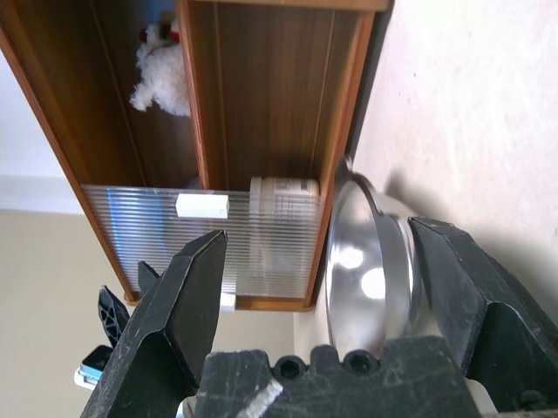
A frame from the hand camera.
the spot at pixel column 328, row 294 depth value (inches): 10.9
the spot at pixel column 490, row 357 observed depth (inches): 2.8
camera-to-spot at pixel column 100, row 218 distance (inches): 20.2
